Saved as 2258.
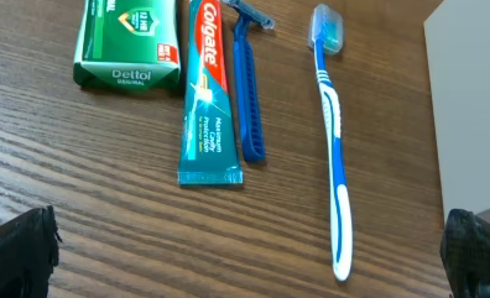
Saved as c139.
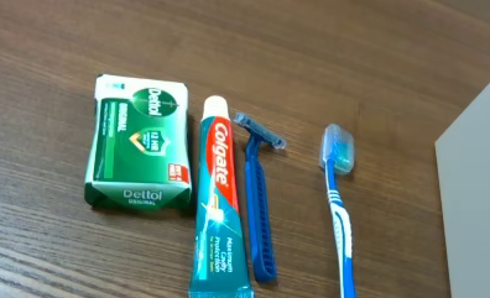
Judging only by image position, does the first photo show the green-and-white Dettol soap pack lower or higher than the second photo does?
higher

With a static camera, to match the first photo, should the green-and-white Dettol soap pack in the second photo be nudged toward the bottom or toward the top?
toward the top

